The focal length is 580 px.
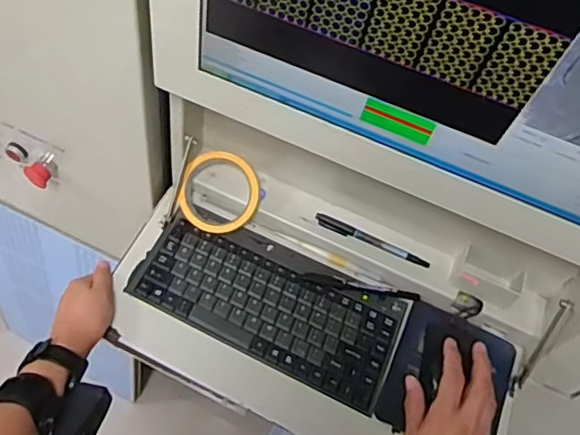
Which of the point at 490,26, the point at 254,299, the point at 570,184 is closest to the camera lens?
the point at 490,26

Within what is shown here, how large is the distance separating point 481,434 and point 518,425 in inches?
47.34

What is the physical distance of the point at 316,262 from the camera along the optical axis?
69.3 cm

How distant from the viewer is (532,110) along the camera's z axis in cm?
40.0

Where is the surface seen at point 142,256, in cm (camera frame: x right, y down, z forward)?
(-17.2, 4.5, 66.8)

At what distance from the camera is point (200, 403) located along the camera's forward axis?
137.8 cm

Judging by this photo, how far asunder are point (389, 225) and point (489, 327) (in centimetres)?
15.7

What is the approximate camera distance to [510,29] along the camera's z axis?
14.12 inches

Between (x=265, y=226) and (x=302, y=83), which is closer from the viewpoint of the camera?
(x=302, y=83)

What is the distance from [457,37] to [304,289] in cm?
37.7

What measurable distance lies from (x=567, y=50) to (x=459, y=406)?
0.370 metres

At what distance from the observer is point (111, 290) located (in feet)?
2.054

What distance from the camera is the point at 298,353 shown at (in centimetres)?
64.5

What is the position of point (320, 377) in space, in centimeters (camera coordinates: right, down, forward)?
(3.0, 16.8, 63.4)

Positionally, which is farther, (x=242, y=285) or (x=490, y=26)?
(x=242, y=285)

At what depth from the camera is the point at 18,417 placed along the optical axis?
463 mm

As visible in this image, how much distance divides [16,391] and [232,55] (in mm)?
342

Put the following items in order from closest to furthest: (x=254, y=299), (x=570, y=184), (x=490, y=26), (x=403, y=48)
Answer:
(x=490, y=26)
(x=403, y=48)
(x=570, y=184)
(x=254, y=299)

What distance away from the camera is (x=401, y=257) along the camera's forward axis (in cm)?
68.8

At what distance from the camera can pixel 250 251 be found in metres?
0.695

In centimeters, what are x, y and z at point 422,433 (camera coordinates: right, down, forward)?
(12.5, 20.6, 58.8)

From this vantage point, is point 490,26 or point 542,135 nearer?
point 490,26
